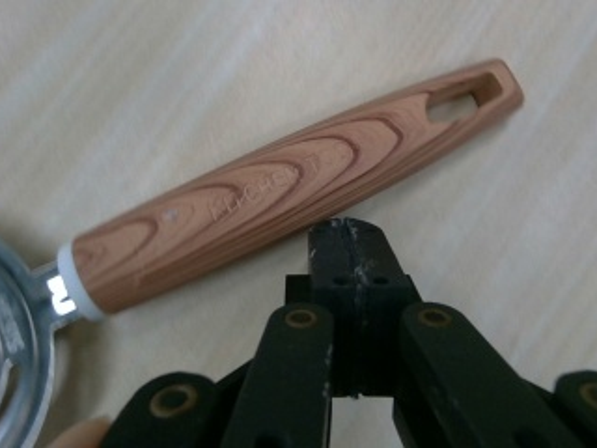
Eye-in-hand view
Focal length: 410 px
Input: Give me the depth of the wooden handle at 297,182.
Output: It's about 10.6 centimeters away.
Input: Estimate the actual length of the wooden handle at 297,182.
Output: It measures roughly 12.8 centimeters.
